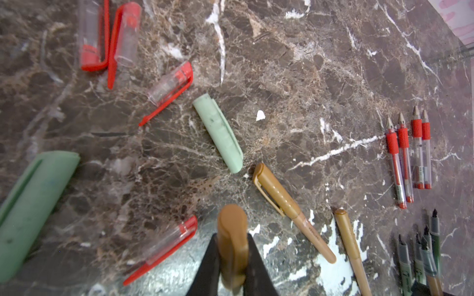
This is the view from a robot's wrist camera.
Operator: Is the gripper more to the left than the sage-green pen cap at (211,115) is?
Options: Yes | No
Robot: No
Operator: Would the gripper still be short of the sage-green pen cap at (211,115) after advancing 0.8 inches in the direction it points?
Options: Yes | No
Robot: Yes
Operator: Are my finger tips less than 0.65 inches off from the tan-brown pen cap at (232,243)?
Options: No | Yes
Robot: No
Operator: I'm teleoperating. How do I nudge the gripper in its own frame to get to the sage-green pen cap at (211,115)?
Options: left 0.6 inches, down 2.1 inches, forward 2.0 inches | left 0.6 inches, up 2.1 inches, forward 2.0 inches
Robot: left 0.6 inches, up 2.1 inches, forward 2.0 inches
